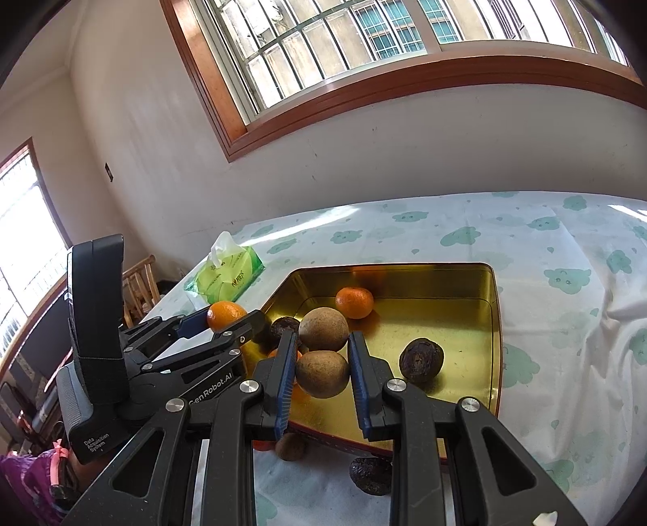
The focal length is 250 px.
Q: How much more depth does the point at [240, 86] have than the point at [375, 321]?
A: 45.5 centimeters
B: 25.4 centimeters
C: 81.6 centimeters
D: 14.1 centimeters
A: A
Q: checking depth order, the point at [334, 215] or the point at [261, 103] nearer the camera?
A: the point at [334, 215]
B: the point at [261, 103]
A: A
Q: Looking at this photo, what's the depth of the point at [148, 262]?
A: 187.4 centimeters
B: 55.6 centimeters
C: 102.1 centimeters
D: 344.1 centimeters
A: C
